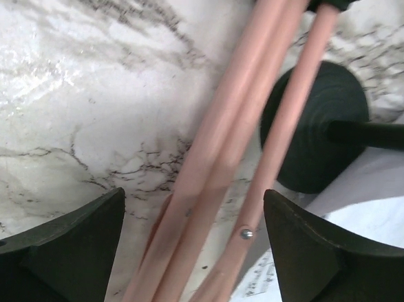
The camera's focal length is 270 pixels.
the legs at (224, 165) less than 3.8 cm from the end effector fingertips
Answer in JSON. {"result": true}
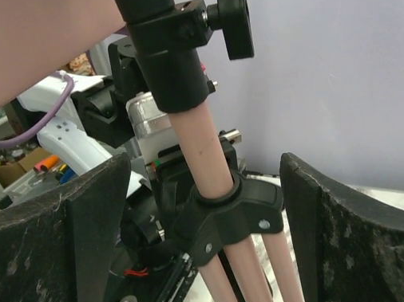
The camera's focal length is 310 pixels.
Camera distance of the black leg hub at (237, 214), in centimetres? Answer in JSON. {"result_cm": 15.3}
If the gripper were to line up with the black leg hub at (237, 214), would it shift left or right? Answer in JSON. {"result": "right"}
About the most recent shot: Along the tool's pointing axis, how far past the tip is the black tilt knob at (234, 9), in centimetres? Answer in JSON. {"result_cm": 3.2}
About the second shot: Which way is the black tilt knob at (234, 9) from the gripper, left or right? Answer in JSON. {"result": "right"}
